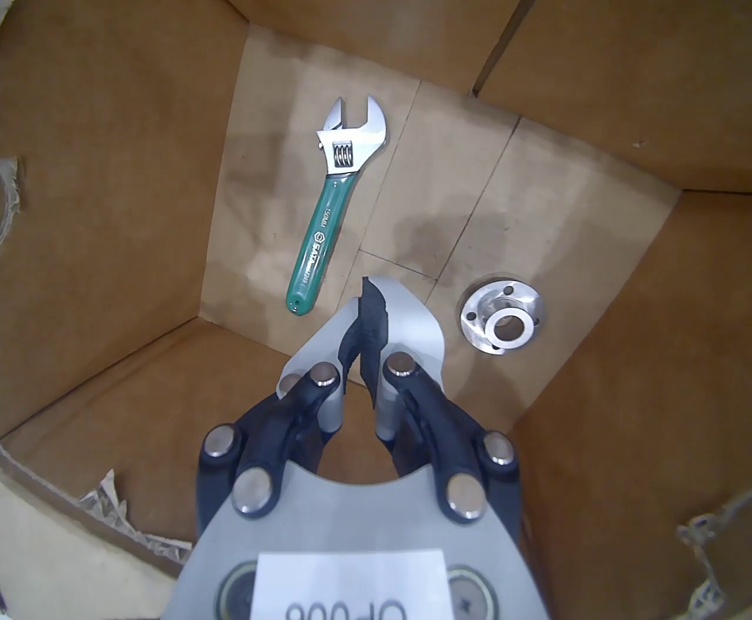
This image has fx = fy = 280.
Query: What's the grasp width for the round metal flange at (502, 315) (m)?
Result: 0.048 m
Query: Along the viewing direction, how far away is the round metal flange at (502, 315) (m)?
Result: 0.179 m
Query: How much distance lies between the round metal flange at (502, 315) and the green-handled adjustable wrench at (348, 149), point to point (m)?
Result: 0.144 m
